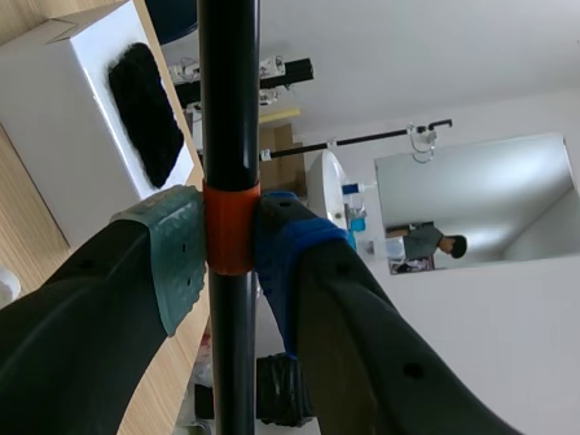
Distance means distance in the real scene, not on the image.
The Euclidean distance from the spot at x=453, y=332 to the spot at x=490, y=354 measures 18.6 cm.
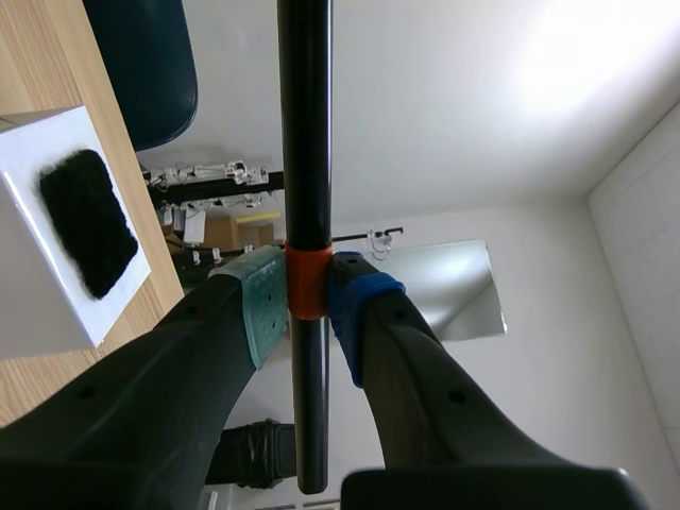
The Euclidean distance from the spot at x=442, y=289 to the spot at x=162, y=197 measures 170.1 cm.
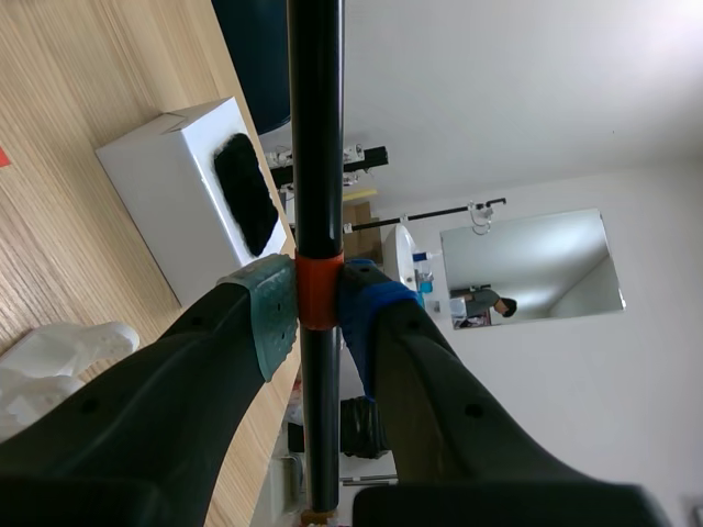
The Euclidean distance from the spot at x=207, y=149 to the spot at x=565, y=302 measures 253.6 cm.
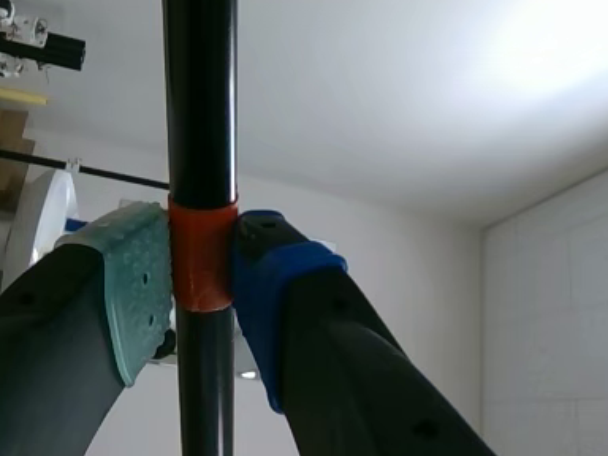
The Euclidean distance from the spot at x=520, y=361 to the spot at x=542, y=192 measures 68.2 cm.
